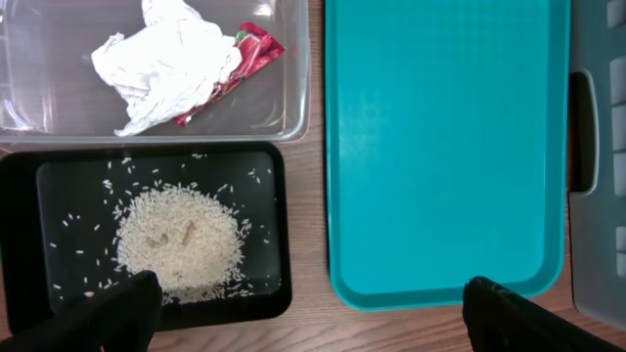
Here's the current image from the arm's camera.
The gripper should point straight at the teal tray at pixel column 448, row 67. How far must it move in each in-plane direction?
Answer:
Right 16.2 cm, then up 2.3 cm
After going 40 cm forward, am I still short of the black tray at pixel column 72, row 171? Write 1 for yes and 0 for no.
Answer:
0
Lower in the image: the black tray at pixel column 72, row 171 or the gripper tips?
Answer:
The gripper tips
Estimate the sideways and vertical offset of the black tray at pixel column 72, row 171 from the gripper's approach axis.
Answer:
Left 25.5 cm, then down 6.9 cm
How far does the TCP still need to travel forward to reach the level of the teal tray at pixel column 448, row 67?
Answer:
33.0 cm
